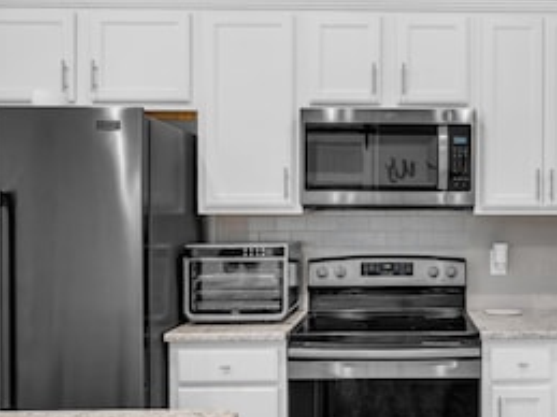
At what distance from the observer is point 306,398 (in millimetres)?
2898

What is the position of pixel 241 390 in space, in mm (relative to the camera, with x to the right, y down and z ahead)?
(-134, 725, 2942)

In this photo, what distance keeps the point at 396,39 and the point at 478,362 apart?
1444 millimetres

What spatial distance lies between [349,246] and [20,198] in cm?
144

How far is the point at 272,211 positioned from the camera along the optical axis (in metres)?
3.29

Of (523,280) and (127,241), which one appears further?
(523,280)

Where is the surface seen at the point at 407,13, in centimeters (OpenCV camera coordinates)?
(58, -85, 320)

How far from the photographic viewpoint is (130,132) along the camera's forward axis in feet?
9.17

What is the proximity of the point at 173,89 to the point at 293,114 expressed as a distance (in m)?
0.53

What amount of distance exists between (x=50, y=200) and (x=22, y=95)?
85 centimetres

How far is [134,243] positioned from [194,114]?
853 mm

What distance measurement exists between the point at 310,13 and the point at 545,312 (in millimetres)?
1761

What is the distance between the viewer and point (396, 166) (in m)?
3.12

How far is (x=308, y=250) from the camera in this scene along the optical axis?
3594mm

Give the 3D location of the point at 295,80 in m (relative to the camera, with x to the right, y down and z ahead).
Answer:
(0.09, -0.56, 3.27)

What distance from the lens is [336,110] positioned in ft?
10.4

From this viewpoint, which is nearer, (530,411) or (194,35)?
(530,411)

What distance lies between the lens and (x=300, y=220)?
141 inches

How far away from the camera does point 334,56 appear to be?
3.25m

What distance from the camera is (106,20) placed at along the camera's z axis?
3.43 m
